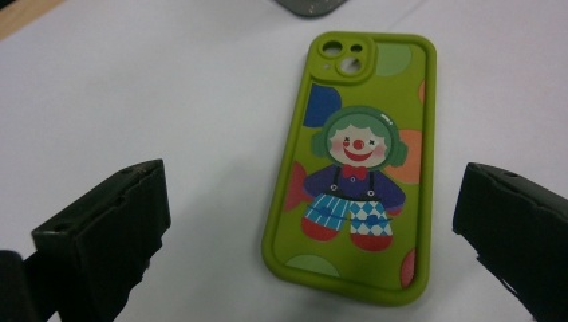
Could you work out the distance between the spot at pixel (18,230) and the spot at pixel (359,195) in cm? Digits only.
20.8
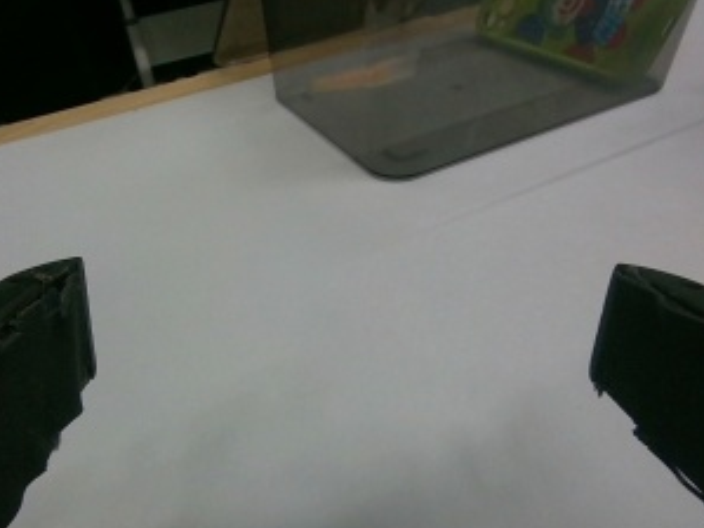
Could you work out the distance between the spot at pixel (413,142) and the spot at pixel (528,401) in cm? Digits only.
14.7
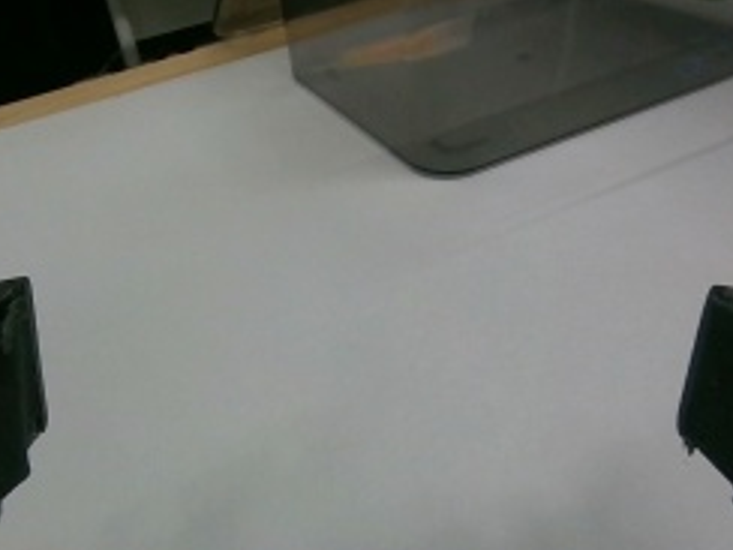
Could you work out the distance between the spot at pixel (593,401) and the spot at pixel (698,422) in cm? Digits only.
10.2
